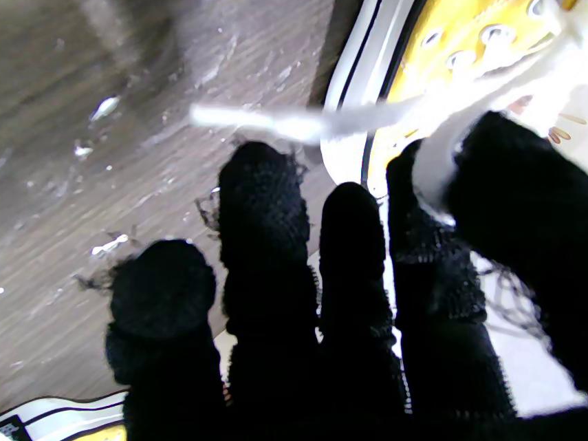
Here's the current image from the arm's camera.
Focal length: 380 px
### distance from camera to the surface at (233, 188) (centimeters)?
9

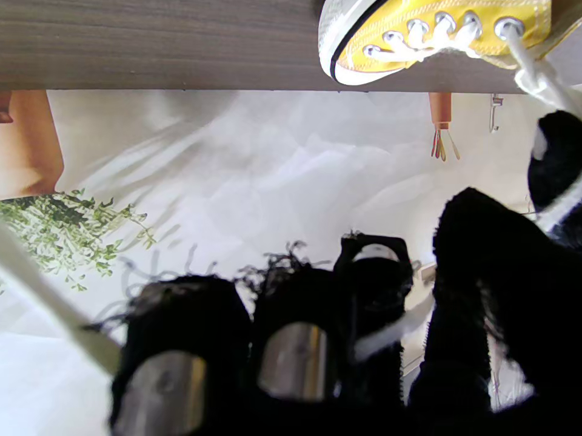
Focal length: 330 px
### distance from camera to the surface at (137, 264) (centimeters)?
44

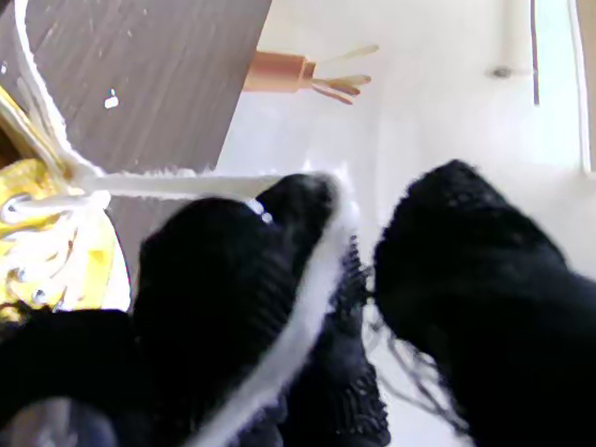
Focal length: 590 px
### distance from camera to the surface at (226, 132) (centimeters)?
68

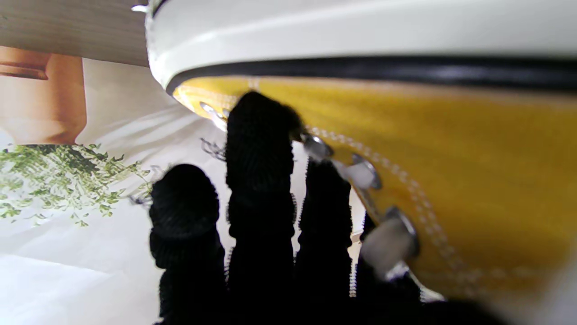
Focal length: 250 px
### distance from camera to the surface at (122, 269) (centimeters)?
40

